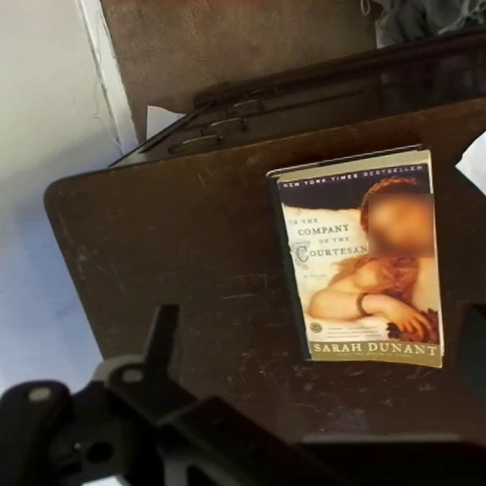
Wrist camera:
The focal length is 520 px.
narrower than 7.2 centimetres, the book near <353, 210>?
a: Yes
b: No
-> b
